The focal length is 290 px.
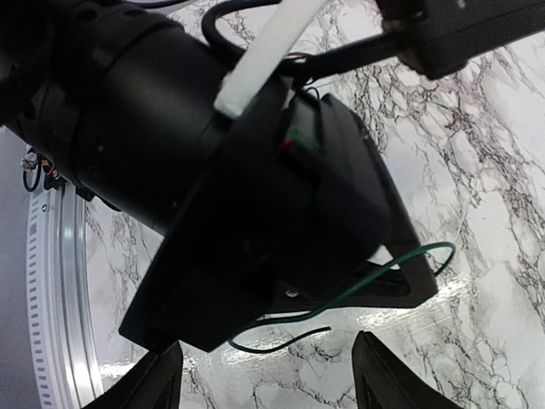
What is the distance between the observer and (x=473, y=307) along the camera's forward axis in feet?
0.542

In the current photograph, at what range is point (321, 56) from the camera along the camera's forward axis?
65 millimetres

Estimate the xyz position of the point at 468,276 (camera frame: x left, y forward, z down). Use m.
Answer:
(-0.148, 0.174, 0.054)

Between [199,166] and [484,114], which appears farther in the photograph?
[484,114]

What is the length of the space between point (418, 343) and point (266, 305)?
0.181m

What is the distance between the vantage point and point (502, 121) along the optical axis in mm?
202

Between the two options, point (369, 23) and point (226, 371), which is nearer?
point (226, 371)

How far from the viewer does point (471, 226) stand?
0.184 metres

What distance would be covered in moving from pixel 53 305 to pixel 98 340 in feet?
0.280

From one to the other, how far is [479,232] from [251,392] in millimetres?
207

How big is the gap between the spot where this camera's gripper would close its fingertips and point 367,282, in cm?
4.3

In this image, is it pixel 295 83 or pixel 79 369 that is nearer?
pixel 295 83

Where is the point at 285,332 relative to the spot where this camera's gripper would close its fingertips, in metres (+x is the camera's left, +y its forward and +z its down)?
(-0.013, 0.102, 0.041)

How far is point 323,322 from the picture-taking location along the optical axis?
0.191 metres

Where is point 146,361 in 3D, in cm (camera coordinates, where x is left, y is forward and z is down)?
(3.5, 7.4, 4.7)

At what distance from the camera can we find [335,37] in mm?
280

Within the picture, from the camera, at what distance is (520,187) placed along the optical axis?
18.0cm

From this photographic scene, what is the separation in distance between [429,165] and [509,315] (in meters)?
0.135

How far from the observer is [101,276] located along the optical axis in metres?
0.251

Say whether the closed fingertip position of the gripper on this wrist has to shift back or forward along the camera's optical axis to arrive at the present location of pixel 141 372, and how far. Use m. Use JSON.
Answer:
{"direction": "back", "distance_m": 0.026}

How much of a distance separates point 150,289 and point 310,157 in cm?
3.6

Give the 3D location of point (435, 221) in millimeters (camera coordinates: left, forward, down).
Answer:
(-127, 194, 14)

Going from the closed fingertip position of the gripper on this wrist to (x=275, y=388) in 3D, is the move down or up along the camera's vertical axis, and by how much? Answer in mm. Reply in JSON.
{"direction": "down", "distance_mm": 81}

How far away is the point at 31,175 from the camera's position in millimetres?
345

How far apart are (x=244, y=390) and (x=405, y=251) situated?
169mm

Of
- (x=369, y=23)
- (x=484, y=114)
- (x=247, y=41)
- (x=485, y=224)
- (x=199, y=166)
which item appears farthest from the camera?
(x=247, y=41)

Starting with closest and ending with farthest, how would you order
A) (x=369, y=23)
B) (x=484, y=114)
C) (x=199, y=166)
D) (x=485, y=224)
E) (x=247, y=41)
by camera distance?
(x=199, y=166) → (x=485, y=224) → (x=484, y=114) → (x=369, y=23) → (x=247, y=41)
